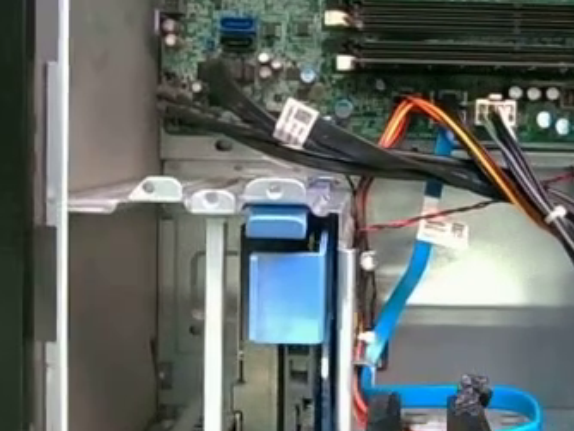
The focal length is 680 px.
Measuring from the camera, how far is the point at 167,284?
363 millimetres

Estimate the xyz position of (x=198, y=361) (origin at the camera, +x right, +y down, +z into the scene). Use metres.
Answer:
(-0.044, 0.075, 0.368)

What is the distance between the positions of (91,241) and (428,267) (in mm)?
167

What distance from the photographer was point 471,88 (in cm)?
31.7

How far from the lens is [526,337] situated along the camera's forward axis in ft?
1.145

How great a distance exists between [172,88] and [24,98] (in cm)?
13.2

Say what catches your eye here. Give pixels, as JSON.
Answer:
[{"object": "looped blue cable", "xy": [497, 414]}]

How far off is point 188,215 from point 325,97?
0.311ft

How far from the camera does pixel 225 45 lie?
12.84 inches

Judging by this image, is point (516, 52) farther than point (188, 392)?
No

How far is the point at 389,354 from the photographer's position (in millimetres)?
358

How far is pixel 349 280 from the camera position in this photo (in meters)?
0.207

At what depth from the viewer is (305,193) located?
0.641ft

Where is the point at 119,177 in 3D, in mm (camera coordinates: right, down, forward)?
(-68, -16, 293)

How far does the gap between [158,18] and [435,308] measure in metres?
0.199

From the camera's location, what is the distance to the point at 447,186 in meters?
0.296

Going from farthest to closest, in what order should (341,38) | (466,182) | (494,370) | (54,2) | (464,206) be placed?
(494,370) > (341,38) > (464,206) > (466,182) > (54,2)

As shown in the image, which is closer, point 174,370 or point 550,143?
point 550,143
